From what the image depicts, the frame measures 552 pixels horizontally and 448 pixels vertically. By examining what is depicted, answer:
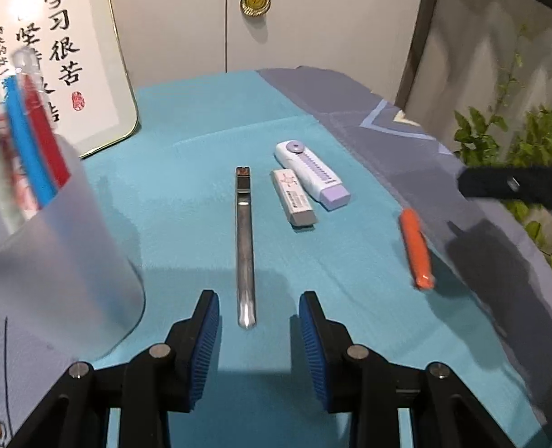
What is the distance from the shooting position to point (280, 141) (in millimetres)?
255

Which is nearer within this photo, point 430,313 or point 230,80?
point 430,313

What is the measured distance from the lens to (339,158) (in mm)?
247

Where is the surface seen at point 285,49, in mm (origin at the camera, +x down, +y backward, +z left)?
(-401, -548, -27)

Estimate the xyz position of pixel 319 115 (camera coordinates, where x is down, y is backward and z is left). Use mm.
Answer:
(-126, -302, -51)

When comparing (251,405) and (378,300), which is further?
(378,300)

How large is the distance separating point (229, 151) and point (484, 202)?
26.6 centimetres

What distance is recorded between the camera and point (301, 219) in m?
0.181

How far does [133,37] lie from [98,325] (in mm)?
550

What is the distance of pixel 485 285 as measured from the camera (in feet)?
0.542

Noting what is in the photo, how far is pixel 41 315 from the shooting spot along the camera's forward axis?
73mm

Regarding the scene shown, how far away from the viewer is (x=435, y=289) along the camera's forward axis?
162 mm

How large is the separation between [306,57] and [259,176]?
0.520 meters

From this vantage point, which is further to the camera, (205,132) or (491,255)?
(205,132)

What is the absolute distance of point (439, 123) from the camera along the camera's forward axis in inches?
28.68

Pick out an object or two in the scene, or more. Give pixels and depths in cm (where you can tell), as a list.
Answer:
- medal (255, 1): 42.6 cm
- frosted cup (53, 251): 6.8 cm
- teal-and-grey cloth (193, 138): 25.0 cm
- metal knife (245, 246): 17.2 cm
- orange pen (417, 248): 17.3 cm
- framed calligraphy board (44, 56)

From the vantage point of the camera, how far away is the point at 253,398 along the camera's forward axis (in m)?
0.114

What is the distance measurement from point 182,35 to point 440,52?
28.27 inches
